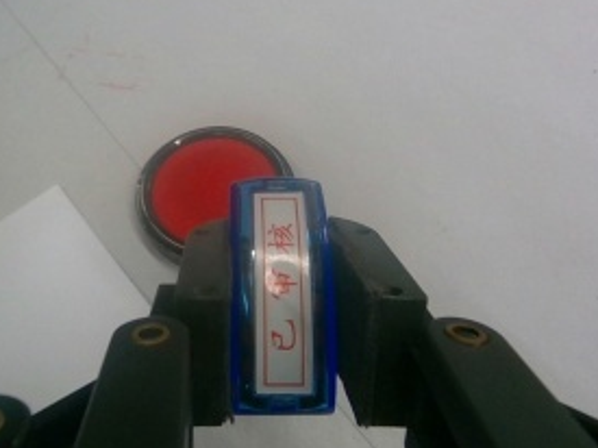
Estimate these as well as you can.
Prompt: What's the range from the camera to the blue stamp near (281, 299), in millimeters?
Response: About 91 millimeters

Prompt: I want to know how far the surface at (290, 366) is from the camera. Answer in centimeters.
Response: About 8.8 centimeters

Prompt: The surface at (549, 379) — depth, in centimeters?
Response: About 19.0 centimeters

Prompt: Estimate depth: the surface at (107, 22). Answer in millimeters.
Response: About 263 millimeters

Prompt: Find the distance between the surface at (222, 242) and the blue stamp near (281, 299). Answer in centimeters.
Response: About 1.7 centimeters

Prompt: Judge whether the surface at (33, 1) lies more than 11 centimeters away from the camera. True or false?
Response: True

